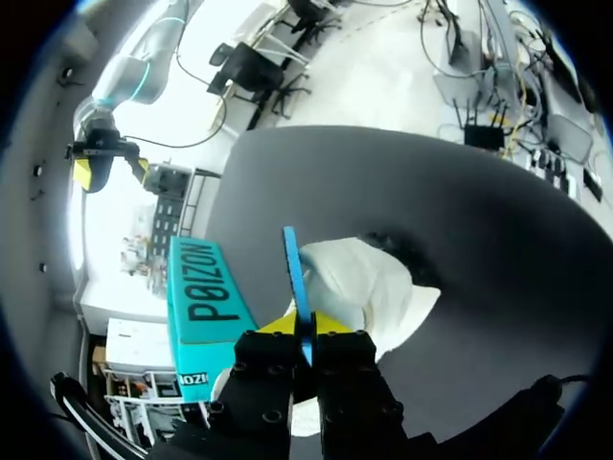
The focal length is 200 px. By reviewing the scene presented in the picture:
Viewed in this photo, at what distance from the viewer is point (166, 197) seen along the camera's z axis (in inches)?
81.75

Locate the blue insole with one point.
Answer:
(293,272)

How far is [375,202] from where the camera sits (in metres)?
0.213

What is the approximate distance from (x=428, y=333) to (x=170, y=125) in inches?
121.65

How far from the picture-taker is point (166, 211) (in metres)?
2.143

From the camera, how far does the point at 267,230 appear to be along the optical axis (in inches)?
14.92

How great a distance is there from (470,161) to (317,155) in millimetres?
225

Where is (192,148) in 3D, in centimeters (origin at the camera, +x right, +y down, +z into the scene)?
(-159.1, -121.1, 227.7)

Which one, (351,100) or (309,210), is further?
(351,100)

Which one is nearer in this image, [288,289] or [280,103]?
[288,289]

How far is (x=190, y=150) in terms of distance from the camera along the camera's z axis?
7.451ft

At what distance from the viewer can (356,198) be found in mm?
235

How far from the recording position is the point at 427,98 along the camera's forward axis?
2.752 ft

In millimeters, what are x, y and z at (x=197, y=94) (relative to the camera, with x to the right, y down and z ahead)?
(-1500, -1920, 1941)

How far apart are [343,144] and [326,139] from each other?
4.3cm

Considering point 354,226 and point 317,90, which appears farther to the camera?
point 317,90

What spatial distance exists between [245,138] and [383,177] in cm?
56.6

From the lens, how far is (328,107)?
1.519 metres
